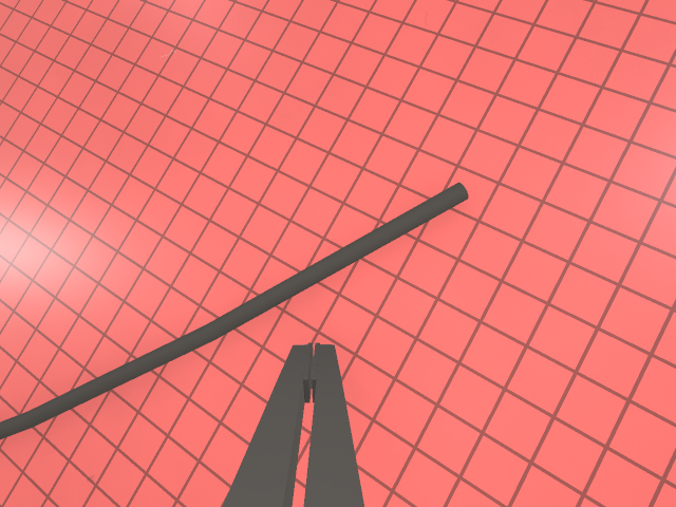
- Find the depth of point 15,315. In centimeters, please.
- Roughly 14.4 centimeters.
- between point 138,157 and point 472,138 which is further from camera
- Point 138,157.
- Checking: how far is point 20,85 from my camera right now, in centimeters?
- Roughly 16.7 centimeters.
- Distance of point 472,138 relative to point 429,284, in centimeters?
- Roughly 5.7 centimeters.
- Please verify whether the lens is less than 18 centimeters from point 289,216. (yes/no)
- Yes.
